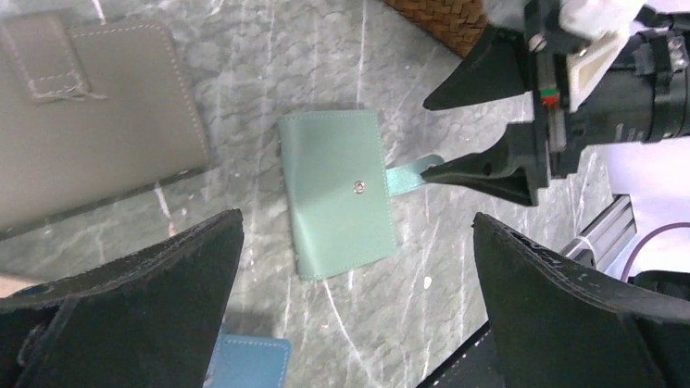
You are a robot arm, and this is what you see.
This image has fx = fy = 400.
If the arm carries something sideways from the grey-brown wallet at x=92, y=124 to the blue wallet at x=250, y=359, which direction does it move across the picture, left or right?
right

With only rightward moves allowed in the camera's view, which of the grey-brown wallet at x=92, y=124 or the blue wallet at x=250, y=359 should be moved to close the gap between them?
the grey-brown wallet

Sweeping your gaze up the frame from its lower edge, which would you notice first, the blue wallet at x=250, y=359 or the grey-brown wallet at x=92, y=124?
the blue wallet

